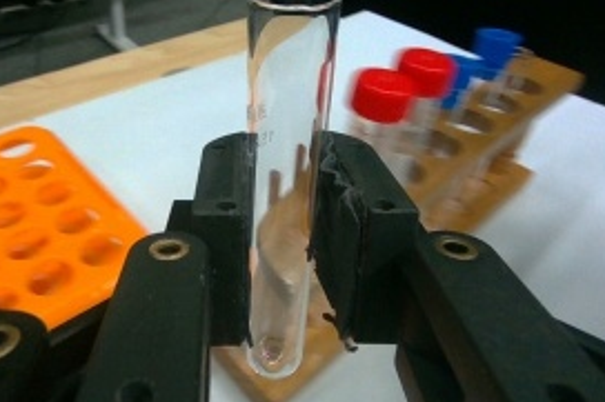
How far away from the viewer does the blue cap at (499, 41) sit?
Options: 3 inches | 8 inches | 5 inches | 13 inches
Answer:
8 inches
